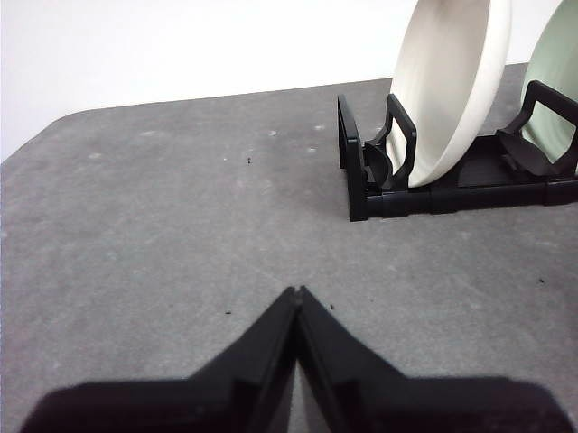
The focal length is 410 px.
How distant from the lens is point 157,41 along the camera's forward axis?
669mm

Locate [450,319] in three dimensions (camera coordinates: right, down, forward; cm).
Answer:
(9.8, 6.5, 26.2)

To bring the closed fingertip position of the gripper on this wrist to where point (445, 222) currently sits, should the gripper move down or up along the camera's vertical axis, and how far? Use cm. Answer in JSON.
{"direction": "up", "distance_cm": 2.5}

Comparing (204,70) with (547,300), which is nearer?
(547,300)

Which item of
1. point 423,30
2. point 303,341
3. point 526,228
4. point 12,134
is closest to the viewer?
point 303,341

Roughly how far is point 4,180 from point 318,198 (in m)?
0.397

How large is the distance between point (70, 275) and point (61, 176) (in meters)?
0.214

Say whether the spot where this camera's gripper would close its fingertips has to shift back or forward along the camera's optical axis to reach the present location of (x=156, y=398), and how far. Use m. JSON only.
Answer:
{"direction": "back", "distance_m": 0.069}

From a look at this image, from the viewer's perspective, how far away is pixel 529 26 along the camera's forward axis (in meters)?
0.681

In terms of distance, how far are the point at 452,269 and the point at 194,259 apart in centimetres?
20.2

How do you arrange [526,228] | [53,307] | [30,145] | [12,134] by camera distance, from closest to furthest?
1. [53,307]
2. [526,228]
3. [30,145]
4. [12,134]

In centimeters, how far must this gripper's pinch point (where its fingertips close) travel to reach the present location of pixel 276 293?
17.7

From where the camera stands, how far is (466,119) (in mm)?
277

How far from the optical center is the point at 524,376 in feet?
0.737

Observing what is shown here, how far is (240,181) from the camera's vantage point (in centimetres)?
44.6

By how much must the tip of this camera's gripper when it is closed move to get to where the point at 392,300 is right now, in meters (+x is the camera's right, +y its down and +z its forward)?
(0.065, 0.028, 0.157)

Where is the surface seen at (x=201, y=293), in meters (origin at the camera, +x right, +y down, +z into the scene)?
(-0.070, 0.057, 0.306)

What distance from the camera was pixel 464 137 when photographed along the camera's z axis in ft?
0.940

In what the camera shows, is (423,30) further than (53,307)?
Yes

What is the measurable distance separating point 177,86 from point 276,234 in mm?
465

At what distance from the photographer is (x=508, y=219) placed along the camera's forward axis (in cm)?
34.3

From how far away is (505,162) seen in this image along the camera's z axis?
0.412m

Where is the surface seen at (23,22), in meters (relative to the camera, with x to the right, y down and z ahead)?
(-0.428, -0.307, 0.641)

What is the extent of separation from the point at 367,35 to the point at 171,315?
57.3 centimetres

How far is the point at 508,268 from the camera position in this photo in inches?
11.62

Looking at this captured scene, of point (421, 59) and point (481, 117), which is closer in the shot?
point (481, 117)

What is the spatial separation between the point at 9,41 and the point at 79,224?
1.490 feet
